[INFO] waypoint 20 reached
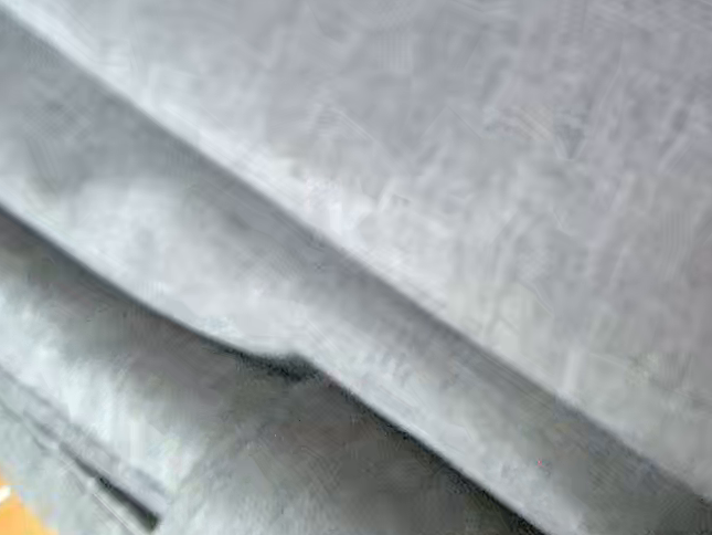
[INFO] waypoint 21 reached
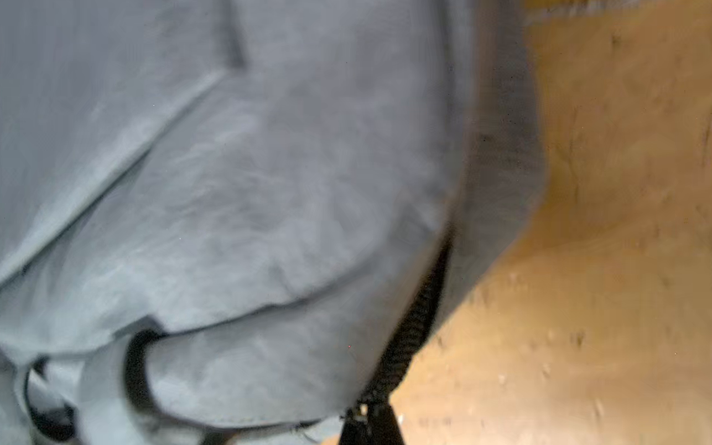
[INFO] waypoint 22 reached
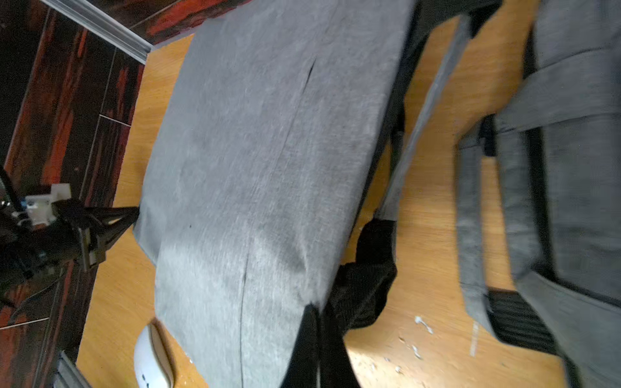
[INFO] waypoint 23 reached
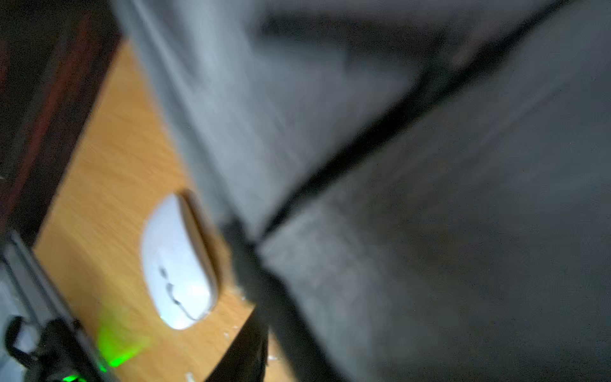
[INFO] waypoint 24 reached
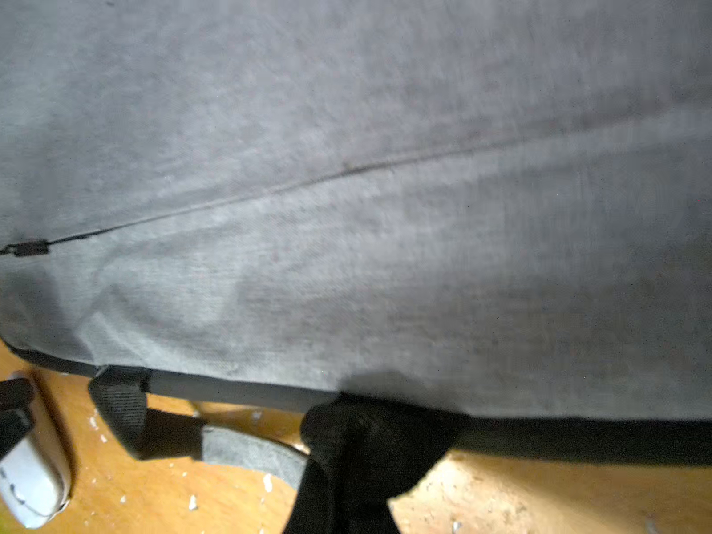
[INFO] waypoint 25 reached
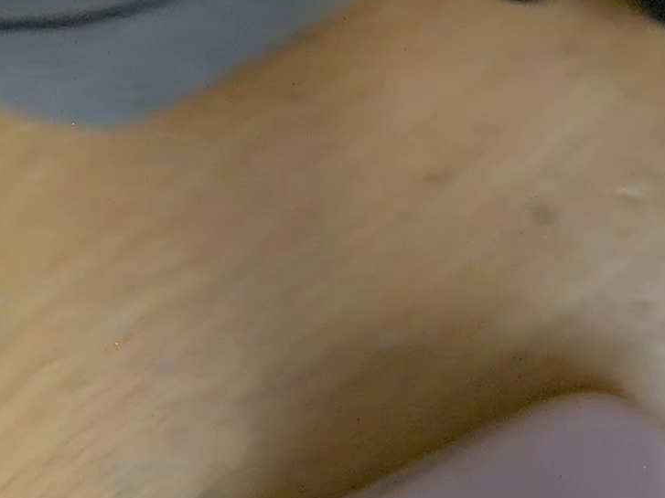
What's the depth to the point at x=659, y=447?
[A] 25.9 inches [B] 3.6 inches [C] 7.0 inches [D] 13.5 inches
[B] 3.6 inches
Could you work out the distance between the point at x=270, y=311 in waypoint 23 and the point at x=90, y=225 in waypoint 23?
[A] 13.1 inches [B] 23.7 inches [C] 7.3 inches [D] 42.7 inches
[A] 13.1 inches
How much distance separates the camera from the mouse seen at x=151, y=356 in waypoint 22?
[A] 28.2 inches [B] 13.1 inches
[B] 13.1 inches
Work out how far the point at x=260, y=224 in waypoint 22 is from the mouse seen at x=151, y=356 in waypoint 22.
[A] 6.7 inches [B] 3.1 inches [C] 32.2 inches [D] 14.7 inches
[D] 14.7 inches
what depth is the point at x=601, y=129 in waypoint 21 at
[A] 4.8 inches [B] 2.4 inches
[A] 4.8 inches
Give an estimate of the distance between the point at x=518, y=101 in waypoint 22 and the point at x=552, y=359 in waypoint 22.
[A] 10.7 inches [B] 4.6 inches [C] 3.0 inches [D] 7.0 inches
[D] 7.0 inches
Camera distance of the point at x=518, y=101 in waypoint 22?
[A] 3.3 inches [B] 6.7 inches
[B] 6.7 inches
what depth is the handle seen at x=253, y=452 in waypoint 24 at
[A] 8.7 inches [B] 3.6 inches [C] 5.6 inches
[C] 5.6 inches
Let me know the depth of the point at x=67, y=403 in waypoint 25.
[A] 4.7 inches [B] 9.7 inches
[A] 4.7 inches
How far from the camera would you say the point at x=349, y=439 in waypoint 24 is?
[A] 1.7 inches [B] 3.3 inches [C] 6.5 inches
[B] 3.3 inches
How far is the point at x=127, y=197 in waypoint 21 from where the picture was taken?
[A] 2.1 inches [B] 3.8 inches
[B] 3.8 inches
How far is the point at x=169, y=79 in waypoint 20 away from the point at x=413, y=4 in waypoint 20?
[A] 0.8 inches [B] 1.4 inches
[B] 1.4 inches
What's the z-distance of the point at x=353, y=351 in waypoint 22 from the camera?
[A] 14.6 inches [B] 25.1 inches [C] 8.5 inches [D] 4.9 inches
[C] 8.5 inches
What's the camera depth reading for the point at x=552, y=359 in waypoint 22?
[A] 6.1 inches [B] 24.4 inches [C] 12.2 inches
[A] 6.1 inches
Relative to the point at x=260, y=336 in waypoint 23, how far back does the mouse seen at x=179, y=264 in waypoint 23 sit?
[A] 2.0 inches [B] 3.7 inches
[B] 3.7 inches
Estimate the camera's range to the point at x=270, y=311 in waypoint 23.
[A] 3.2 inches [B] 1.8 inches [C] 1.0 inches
[A] 3.2 inches
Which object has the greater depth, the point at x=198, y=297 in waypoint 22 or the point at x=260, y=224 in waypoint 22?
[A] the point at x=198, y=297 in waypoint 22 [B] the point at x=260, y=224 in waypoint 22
[A] the point at x=198, y=297 in waypoint 22
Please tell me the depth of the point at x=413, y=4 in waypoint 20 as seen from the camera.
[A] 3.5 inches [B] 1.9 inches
[A] 3.5 inches
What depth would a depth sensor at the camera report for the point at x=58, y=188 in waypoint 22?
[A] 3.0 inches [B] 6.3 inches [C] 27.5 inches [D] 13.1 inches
[D] 13.1 inches
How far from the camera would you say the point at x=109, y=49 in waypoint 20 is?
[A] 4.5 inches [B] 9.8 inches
[A] 4.5 inches
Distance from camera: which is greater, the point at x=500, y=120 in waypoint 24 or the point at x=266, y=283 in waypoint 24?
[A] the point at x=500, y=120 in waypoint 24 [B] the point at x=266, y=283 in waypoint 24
[B] the point at x=266, y=283 in waypoint 24
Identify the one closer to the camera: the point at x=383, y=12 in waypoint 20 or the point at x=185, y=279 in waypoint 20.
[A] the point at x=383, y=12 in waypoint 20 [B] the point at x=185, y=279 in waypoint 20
[A] the point at x=383, y=12 in waypoint 20
